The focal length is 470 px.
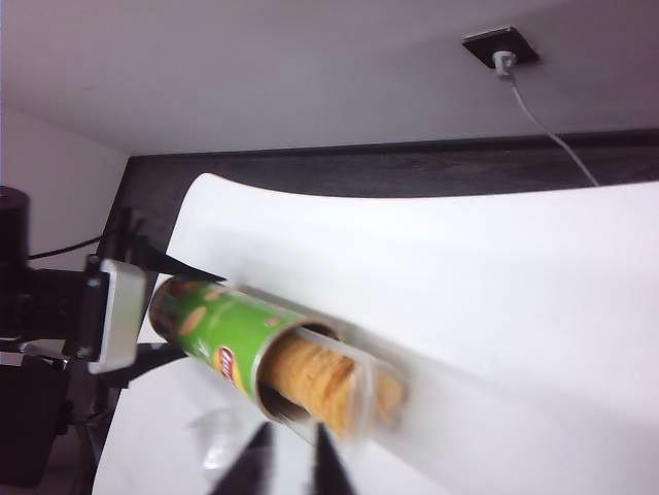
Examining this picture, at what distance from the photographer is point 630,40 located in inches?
24.41

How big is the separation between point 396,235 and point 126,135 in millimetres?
2490

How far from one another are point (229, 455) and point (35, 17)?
134.9 centimetres

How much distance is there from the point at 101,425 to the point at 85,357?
216.0 cm

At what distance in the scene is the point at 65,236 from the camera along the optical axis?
2.897 m

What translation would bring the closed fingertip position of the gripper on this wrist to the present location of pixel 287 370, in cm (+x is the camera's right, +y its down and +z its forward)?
(-2.1, 4.0, 19.5)

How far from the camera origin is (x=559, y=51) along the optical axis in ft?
2.256

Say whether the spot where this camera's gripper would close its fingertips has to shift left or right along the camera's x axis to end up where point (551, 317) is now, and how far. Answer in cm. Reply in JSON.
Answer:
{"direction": "right", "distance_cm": 11.8}

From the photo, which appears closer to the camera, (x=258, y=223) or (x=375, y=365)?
(x=375, y=365)

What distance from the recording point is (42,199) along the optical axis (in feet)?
9.174

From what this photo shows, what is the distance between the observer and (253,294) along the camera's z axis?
0.459 m

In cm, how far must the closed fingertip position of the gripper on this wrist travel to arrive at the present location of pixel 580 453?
17.6

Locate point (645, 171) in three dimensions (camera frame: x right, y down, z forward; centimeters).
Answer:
(55.3, -13.3, 84.0)

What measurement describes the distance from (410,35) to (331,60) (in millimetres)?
220

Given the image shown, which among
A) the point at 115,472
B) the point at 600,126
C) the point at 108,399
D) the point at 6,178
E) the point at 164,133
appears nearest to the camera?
the point at 108,399

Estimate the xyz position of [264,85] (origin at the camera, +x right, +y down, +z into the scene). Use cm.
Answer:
(-18.2, -41.1, 120.0)

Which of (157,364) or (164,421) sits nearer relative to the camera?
(157,364)

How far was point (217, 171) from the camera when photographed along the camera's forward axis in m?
2.180

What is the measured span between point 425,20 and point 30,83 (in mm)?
1935

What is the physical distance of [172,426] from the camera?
0.502 m

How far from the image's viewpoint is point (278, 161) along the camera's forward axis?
181.1 centimetres

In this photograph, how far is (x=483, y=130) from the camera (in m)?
1.048

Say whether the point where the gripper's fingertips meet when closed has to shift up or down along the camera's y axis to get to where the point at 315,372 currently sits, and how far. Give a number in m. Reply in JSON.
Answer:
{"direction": "down", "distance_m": 0.038}

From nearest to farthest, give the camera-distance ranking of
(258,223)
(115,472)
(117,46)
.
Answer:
(258,223) < (115,472) < (117,46)

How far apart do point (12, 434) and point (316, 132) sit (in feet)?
5.302

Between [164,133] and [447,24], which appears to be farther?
[164,133]

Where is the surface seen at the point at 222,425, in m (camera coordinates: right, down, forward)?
(-0.103, 0.165, 0.433)
